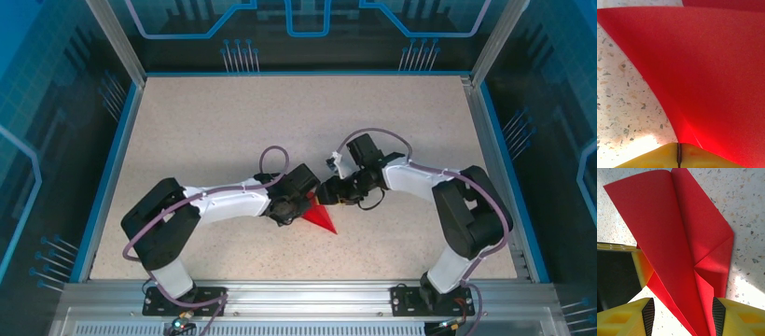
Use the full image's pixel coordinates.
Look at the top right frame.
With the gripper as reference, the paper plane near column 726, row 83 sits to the right.
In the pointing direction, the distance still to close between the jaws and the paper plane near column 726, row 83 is 0.029 m.
